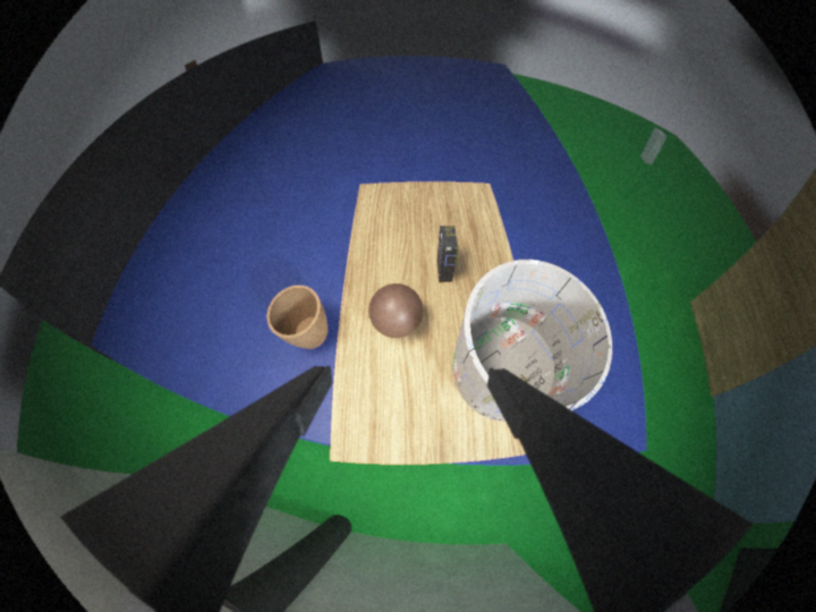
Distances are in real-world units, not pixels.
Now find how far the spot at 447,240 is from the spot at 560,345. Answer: ~19 centimeters.
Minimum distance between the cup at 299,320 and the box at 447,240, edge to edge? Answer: ~16 centimeters.
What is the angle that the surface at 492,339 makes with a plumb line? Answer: ~90 deg.
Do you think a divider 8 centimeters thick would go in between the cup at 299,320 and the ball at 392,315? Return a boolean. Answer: False
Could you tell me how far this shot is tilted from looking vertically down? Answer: ~28 deg.
